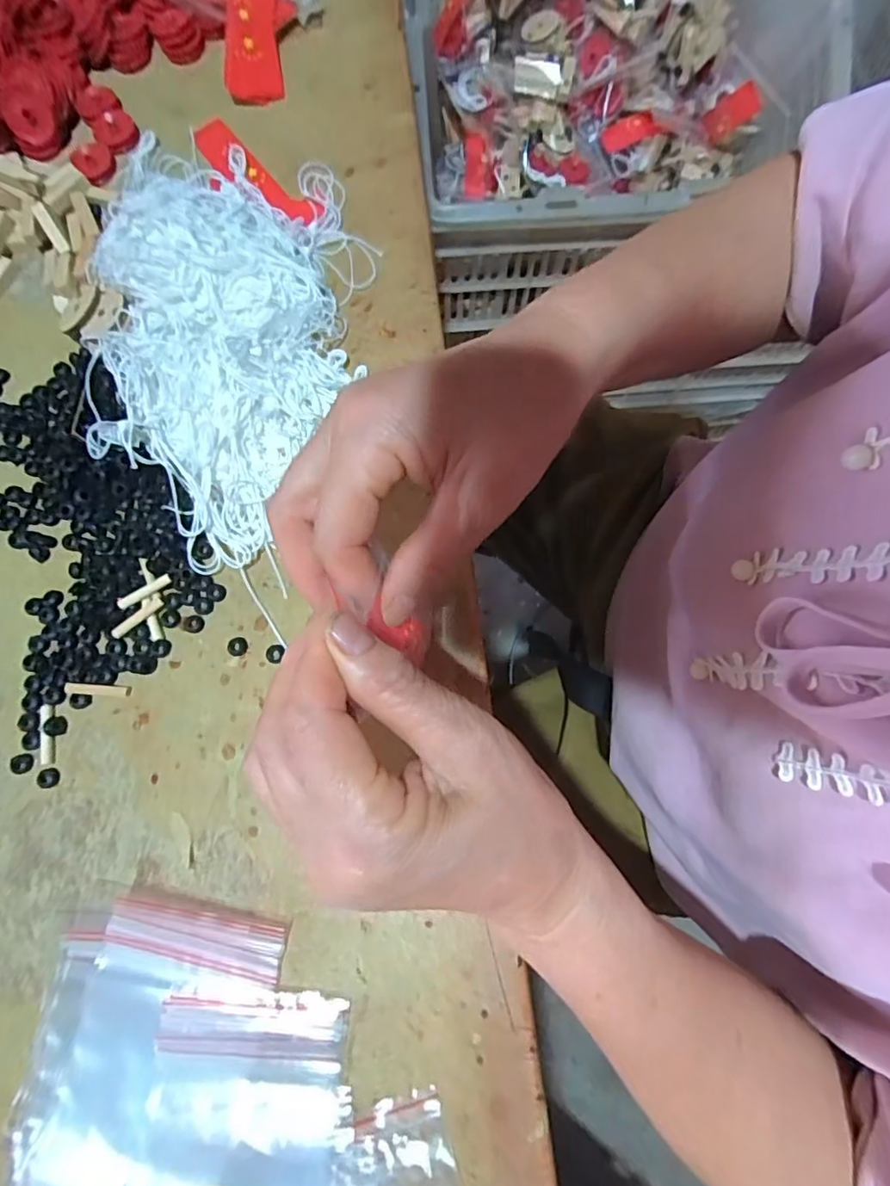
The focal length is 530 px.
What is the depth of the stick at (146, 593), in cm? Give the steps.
Edge pixels: (117, 605), (170, 579)
Real span: about 3.2 cm
Span in pixels = sqrt((170 - 117)^2 + (605 - 579)^2) = 59 px
Distance = focal length * real span / span in pixels = 530 * 3.2 / 59 = 28.7 cm
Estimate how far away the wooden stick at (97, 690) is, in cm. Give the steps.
Edge pixels: (64, 689), (131, 691)
Real span: about 3.5 cm
Span in pixels = sqrt((131 - 64)^2 + (691 - 689)^2) = 67 px
Distance = focal length * real span / span in pixels = 530 * 3.5 / 67 = 27.7 cm
